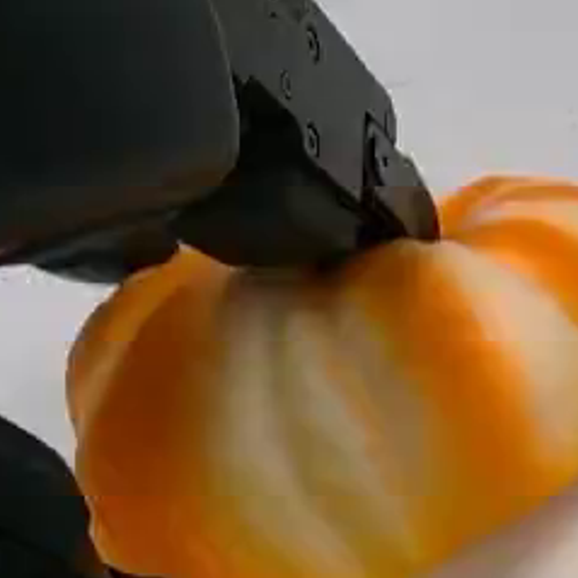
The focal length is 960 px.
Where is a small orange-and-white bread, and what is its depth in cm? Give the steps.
Location: (301, 441)
Edges: (340, 266), (415, 574)
Span in pixels = √((415 − 340)² + (574 − 266)²) = 317 px
Physical span ≈ 5.1 cm
Distance from the camera = focal length × physical span / span in pixels = 960 × 5.1 / 317 = 15.4 cm
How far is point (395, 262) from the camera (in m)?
0.140
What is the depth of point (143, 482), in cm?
15.2
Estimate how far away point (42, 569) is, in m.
0.088
